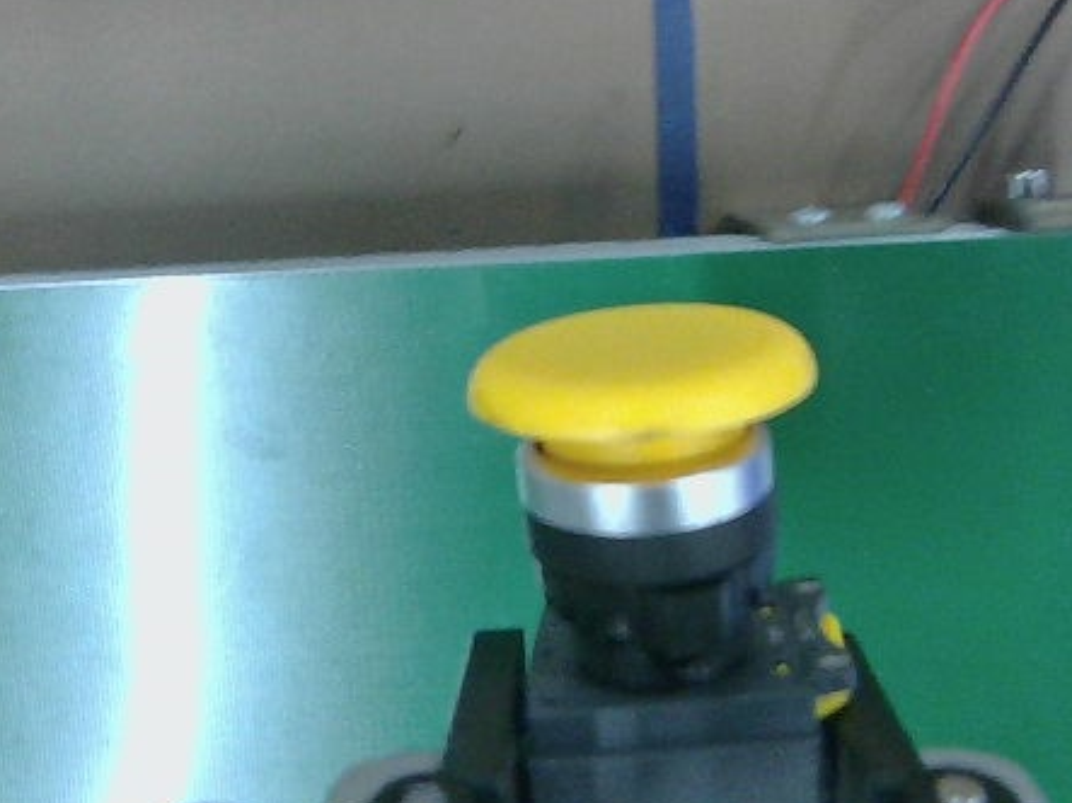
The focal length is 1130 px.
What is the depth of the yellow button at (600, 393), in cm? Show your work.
True span ≈ 4.1 cm
Opposite edges: (471, 408), (813, 370)
Apparent span = √((813 - 471)² + (408 - 370)²) = 344 px
Distance from the camera = focal length · true span / apparent span = 1130 · 4.1 / 344 = 13.5 cm
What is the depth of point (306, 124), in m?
0.284
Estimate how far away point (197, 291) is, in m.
0.218
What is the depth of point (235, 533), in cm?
22.5
